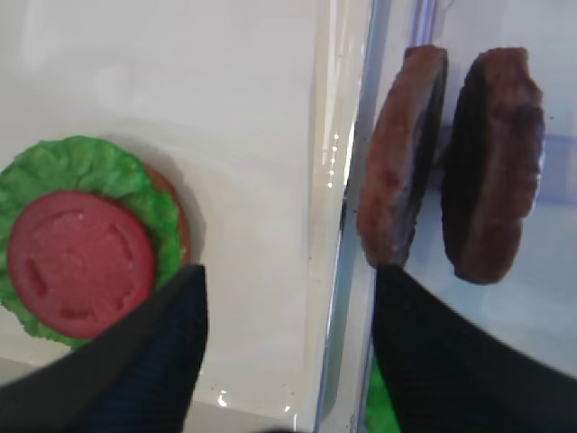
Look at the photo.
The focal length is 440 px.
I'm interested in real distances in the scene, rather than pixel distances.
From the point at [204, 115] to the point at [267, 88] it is 0.039 metres.
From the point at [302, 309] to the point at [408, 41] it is 0.157 metres.
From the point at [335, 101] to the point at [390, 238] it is 0.108 metres.
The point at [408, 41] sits 0.227 metres from the camera.
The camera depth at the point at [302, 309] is 0.255 metres.
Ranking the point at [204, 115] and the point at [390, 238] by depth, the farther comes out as the point at [204, 115].
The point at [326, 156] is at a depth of 0.241 metres.
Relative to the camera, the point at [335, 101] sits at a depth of 0.236 metres.
